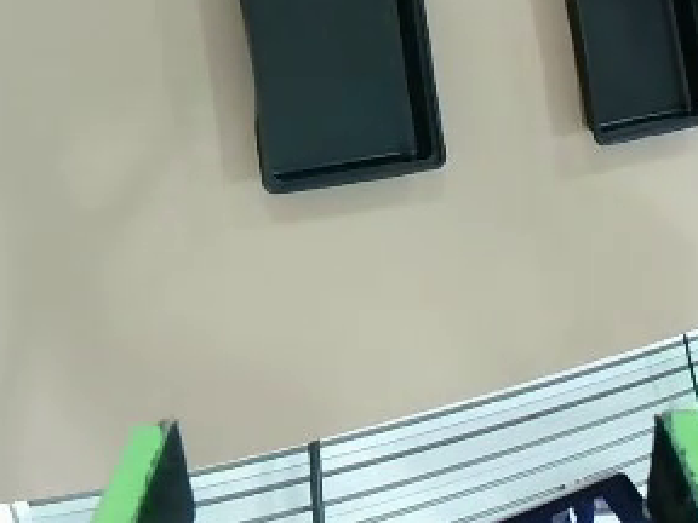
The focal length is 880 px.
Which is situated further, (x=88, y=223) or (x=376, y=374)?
(x=376, y=374)

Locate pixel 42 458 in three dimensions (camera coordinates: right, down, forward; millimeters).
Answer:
(-222, 146, 597)

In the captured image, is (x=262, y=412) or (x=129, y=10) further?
(x=262, y=412)

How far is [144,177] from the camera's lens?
1.974 feet

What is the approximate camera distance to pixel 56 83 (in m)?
0.57

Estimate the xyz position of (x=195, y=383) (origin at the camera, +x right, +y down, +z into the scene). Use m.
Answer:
(-0.112, 0.090, 0.627)

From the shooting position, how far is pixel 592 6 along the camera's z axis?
697 mm

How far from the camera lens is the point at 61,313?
1.945ft

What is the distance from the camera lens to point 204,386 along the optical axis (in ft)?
2.06

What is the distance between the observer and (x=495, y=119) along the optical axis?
679 millimetres

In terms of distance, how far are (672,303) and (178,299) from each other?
0.43m

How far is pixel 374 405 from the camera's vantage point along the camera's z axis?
67.1 centimetres

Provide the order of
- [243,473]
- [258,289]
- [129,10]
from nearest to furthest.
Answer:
[129,10] → [258,289] → [243,473]

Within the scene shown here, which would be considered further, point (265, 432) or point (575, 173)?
point (575, 173)

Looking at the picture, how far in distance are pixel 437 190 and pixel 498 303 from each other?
10.7 cm

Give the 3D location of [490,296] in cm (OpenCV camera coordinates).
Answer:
(11.3, 2.9, 69.3)

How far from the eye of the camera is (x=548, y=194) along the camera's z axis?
0.70 meters

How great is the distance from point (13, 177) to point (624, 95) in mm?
497

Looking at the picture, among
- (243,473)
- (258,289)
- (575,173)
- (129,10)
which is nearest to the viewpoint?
(129,10)

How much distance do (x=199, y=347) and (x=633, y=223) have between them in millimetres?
380

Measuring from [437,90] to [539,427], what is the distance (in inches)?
15.49

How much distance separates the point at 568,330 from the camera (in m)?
0.72
